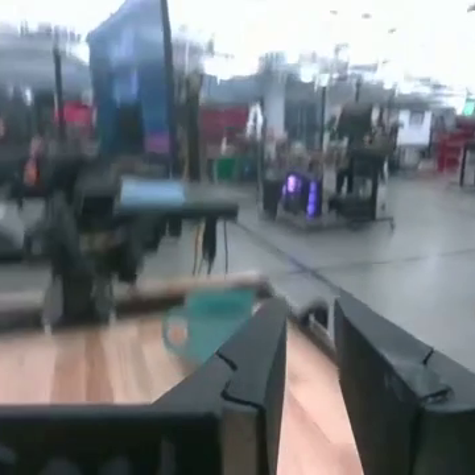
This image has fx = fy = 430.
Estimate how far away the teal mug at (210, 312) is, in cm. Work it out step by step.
Actual size ≈ 13.7 cm
Edges: (172, 351), (235, 289)
Size in the image = √((235 − 172)² + (351 − 289)²) = 88 px
Distance = focal length × actual size ÷ size in the image = 430 × 13.7 ÷ 88 = 66.9 cm
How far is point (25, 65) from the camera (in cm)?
447.3
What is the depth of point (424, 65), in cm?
574.3
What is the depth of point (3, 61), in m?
4.443
